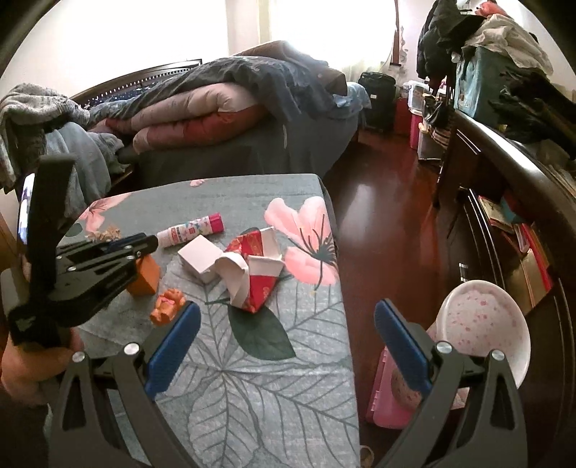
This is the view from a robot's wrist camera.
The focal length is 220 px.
Of the point at x=301, y=75 and the point at x=252, y=261, the one with the larger depth is the point at x=301, y=75.
Of the two, the point at x=360, y=248 and the point at x=112, y=257, the one nearest the camera is the point at x=112, y=257.
The range from the camera to the point at x=157, y=264 is 234 mm.
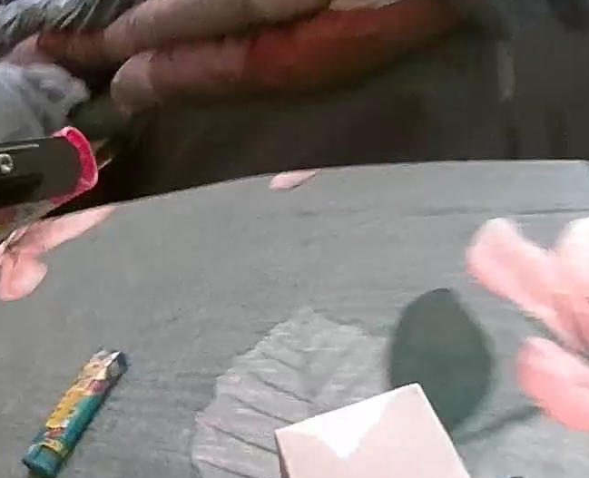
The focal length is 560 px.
Of the point at x=286, y=467 and the point at x=106, y=474, the one with the larger depth is the point at x=106, y=474.
Of the two, the point at x=425, y=117 and the point at x=53, y=401, the one nearest the camera is the point at x=53, y=401.
The range from the camera to the point at x=304, y=347 is 260 mm.
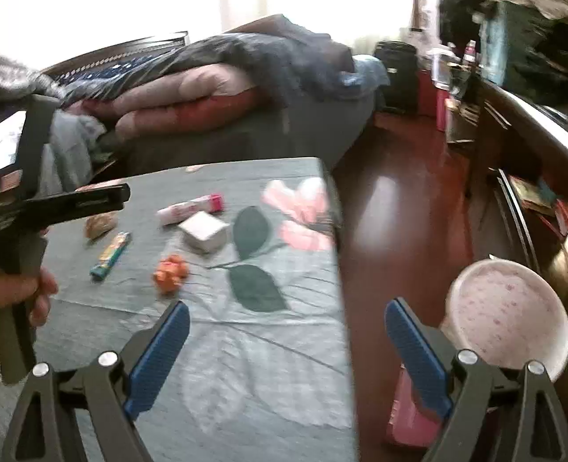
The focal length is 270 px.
Of the point at x=223, y=164 and the point at x=513, y=271, the one with the larger depth is the point at x=223, y=164.
Of the two, the point at x=380, y=156 and the point at x=198, y=106, the one nearest the camera is the point at x=198, y=106.
The range from the camera to the point at x=355, y=53 is 2432 mm.
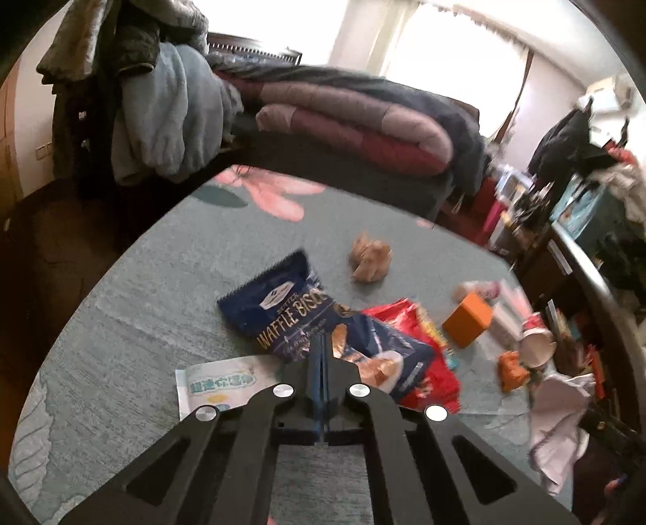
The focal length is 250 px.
Of the point at x=200, y=408 and the point at x=310, y=201, the one with the larger depth is the point at x=310, y=201.
Of the two, the point at x=328, y=219 and the point at x=115, y=357, the one nearest the camera is the point at x=115, y=357.
The range from the camera to the point at x=149, y=300 is 151 mm.
